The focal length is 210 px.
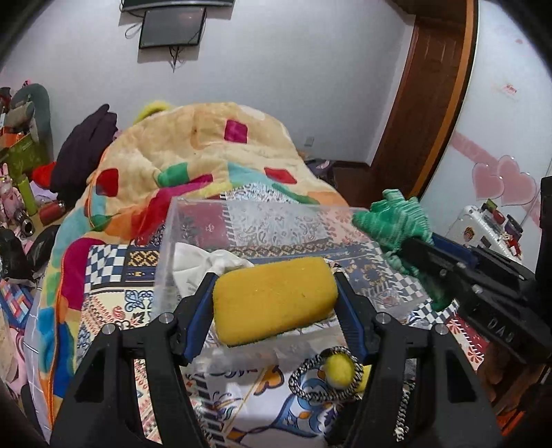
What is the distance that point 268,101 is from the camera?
1428 millimetres

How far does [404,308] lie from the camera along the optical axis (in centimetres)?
15.5

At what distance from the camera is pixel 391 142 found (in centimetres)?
186.1

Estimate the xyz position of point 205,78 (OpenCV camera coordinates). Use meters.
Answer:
(-0.481, -0.972, 1.127)

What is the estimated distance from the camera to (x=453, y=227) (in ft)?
2.002

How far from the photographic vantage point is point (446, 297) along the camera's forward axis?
0.102 m

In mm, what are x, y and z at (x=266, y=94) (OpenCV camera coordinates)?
(-73, -955, 1380)

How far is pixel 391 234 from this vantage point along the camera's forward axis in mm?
145

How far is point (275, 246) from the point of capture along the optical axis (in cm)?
29.7

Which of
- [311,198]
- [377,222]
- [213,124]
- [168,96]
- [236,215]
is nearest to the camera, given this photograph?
[377,222]

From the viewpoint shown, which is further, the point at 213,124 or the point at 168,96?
the point at 168,96

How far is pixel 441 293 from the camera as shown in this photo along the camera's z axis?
10.6 cm

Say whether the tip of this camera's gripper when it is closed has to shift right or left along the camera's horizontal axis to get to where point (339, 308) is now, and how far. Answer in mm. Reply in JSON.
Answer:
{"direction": "right", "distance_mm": 30}

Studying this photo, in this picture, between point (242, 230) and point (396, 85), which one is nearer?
point (242, 230)

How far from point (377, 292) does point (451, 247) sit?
0.152 m

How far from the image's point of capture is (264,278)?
99 millimetres

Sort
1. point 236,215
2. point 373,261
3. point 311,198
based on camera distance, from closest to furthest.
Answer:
1. point 236,215
2. point 373,261
3. point 311,198

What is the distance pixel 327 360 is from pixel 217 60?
5.154 feet

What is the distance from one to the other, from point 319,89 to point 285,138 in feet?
3.502

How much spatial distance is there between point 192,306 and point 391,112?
2.410m

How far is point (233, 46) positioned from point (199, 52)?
0.232 m

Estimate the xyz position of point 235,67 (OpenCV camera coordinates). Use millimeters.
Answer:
(-282, -1061, 1151)

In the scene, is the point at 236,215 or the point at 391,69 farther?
the point at 391,69

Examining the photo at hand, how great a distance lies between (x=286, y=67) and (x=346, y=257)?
154.1 cm

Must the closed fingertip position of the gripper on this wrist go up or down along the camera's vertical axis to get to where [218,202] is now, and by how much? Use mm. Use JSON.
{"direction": "up", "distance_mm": 56}

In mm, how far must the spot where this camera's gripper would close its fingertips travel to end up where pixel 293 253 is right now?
162

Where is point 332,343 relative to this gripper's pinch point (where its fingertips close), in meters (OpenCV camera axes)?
(0.045, 0.063, 0.016)
